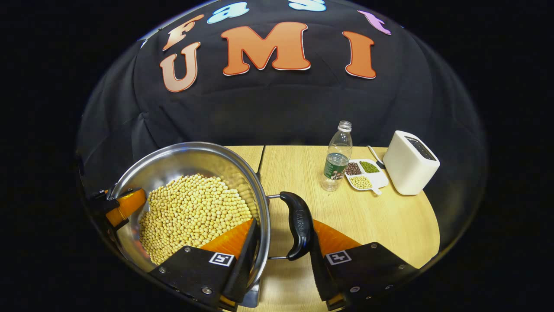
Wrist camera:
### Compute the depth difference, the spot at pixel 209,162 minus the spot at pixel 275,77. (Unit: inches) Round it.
Approx. -11 inches

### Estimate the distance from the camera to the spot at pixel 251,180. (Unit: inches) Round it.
Approx. 6 inches

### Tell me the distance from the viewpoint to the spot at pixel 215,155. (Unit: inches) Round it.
Approx. 8 inches

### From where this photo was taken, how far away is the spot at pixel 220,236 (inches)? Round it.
Approx. 4 inches

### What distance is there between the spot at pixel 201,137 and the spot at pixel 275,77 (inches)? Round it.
Approx. 21 inches

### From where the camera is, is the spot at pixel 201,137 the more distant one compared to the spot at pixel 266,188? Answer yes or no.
Yes

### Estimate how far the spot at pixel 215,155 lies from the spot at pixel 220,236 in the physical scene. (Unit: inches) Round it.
Approx. 6 inches

